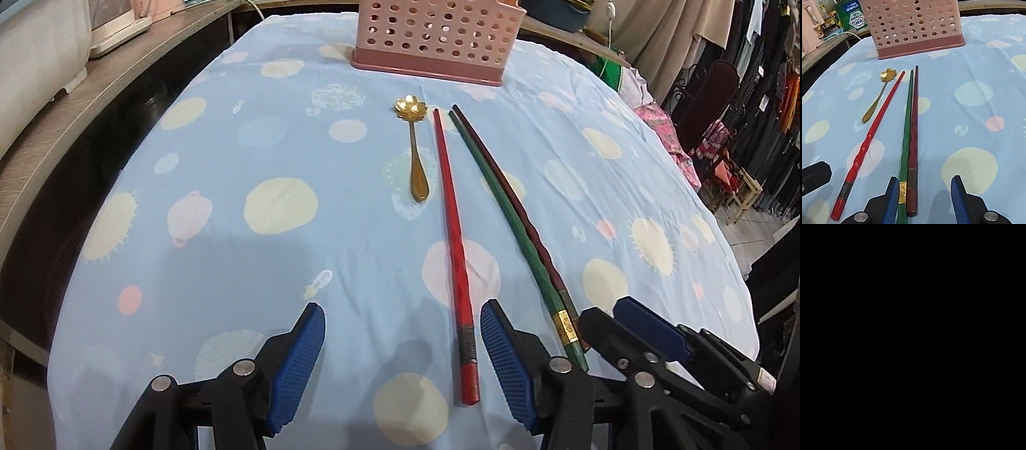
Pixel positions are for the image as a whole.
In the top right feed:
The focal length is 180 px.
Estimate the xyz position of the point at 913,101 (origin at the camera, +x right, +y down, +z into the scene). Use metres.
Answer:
(-0.001, -0.013, 0.227)

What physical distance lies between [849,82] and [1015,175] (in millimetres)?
320

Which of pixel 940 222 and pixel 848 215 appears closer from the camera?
pixel 940 222

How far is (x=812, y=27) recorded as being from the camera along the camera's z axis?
700mm

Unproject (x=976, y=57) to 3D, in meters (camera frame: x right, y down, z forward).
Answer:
(0.099, -0.091, 0.276)

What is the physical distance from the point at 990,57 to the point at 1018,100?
112 millimetres

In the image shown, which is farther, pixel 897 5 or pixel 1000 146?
pixel 897 5

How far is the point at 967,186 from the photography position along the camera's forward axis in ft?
0.42

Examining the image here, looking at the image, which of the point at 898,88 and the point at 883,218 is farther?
the point at 898,88

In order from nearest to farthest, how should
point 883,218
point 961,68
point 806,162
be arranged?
point 883,218, point 806,162, point 961,68

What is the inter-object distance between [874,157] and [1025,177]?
14.1cm

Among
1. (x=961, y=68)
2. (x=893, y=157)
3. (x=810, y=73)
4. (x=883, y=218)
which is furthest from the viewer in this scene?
(x=810, y=73)

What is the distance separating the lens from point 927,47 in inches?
13.77

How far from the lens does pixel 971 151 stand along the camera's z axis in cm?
15.1

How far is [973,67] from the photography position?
0.834ft

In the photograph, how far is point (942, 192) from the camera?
0.426 ft

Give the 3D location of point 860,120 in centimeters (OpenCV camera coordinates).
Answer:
(-7.0, 1.0, 23.4)

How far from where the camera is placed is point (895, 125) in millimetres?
206

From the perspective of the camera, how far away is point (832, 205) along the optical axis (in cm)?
14.6

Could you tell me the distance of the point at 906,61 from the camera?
0.33 metres

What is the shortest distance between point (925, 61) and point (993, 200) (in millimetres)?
255

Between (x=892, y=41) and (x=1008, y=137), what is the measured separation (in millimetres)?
294

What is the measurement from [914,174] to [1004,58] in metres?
0.22
